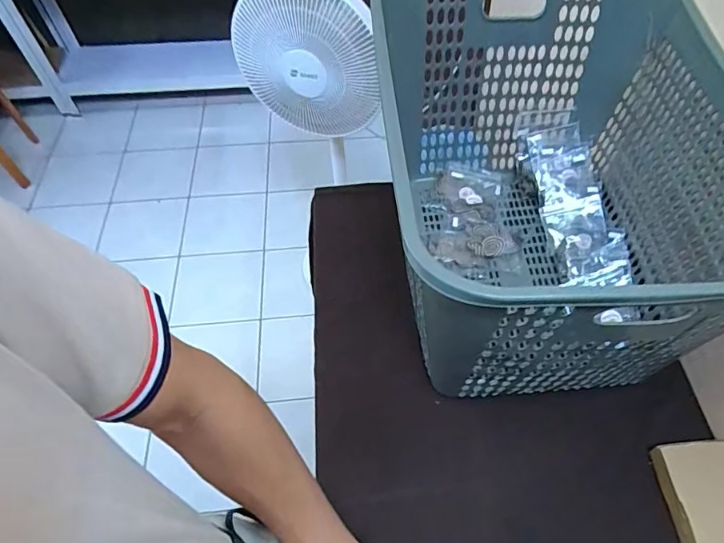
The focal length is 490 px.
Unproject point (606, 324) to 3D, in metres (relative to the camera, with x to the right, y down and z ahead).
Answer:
(0.229, 0.050, 0.441)

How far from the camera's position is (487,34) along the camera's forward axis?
0.79 m

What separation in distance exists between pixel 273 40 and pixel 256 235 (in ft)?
3.31

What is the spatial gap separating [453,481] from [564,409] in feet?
0.61

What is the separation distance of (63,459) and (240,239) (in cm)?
184.4

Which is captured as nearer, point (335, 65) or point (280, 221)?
point (335, 65)

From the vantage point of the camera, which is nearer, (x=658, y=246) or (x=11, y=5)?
(x=658, y=246)

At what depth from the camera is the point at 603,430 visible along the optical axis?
0.63m

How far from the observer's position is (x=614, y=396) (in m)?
0.66

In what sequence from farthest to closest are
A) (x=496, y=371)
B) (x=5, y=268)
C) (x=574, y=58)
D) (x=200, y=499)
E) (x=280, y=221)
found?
(x=280, y=221)
(x=574, y=58)
(x=496, y=371)
(x=200, y=499)
(x=5, y=268)

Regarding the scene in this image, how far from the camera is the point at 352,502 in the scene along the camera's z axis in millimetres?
598

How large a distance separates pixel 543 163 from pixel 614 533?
0.60 metres

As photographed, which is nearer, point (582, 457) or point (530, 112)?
point (582, 457)

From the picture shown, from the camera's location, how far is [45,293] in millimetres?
253

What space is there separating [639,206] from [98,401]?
0.77 meters

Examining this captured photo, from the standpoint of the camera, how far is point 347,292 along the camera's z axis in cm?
79.1

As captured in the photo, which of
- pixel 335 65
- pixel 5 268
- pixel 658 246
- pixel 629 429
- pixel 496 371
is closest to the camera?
pixel 5 268

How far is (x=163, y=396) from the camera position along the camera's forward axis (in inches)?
13.94

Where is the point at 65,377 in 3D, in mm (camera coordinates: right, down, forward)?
(-157, 58, 274)

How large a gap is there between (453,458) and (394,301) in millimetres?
261

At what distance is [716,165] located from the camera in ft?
1.98

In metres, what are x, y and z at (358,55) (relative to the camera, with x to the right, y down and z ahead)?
(-0.001, -0.447, 1.084)

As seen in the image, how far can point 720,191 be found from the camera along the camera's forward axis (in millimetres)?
595
